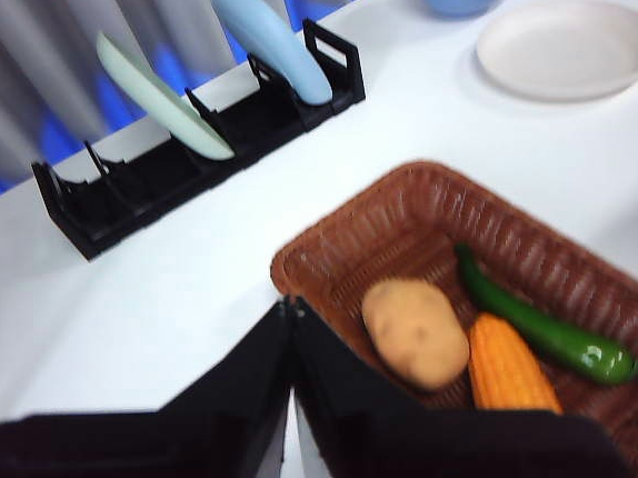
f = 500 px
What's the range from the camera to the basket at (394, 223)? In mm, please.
About 484 mm
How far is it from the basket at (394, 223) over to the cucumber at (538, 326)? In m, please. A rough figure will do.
About 0.16 m
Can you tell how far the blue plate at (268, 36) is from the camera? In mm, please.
About 533 mm
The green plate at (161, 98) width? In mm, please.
About 35 mm
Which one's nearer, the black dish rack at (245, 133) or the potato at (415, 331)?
The potato
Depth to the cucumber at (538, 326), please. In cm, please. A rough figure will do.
About 36 cm
